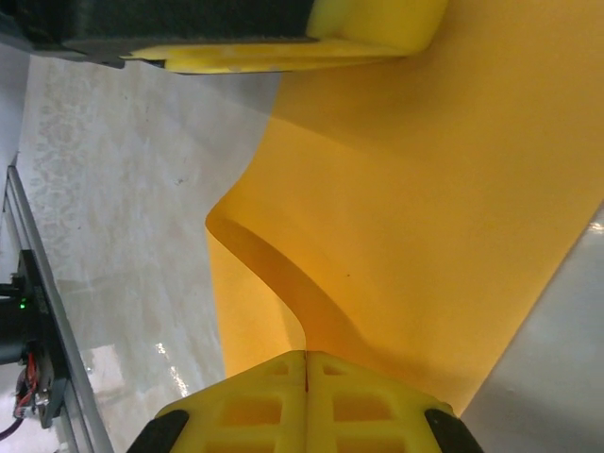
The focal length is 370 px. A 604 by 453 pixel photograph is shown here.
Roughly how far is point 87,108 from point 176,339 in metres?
0.211

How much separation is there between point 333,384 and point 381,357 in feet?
0.091

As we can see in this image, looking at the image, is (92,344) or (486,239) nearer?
(486,239)

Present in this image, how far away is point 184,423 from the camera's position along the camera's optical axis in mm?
60

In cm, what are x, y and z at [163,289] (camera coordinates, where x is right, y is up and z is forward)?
(-6.9, -2.9, 18.6)

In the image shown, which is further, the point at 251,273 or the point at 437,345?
the point at 251,273

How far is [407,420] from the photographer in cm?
6.1

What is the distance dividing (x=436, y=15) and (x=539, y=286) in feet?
0.192

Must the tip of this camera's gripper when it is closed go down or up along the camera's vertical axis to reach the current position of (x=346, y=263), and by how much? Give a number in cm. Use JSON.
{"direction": "up", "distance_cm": 2.6}

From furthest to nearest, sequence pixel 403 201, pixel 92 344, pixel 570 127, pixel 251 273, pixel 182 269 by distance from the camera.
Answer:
pixel 92 344 → pixel 182 269 → pixel 251 273 → pixel 403 201 → pixel 570 127

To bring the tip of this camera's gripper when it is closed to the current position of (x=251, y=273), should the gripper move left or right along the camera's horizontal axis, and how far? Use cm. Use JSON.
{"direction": "left", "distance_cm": 1.8}

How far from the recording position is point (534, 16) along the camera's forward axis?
0.074 m

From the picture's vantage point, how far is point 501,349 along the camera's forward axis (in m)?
0.077

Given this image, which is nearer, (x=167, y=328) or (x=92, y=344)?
(x=167, y=328)

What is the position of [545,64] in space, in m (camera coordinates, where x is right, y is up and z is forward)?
(0.048, 0.033, 0.073)

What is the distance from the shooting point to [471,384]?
0.265 ft

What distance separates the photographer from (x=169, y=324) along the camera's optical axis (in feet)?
0.591

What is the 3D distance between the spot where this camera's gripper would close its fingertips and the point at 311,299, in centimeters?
2.4

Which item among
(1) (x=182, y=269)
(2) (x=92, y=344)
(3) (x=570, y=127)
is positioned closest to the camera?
(3) (x=570, y=127)

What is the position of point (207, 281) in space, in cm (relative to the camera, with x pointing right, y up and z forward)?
(-4.0, -2.2, 15.8)

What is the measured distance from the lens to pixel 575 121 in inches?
2.71

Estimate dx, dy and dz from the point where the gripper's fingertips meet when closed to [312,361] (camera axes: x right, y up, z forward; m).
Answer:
(0.002, 0.006, -0.010)

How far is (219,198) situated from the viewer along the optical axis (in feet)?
0.501

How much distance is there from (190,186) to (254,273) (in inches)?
2.56

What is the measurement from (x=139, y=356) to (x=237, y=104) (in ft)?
0.484

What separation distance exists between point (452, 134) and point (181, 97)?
0.137 metres

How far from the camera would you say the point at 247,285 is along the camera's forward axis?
5.08 inches
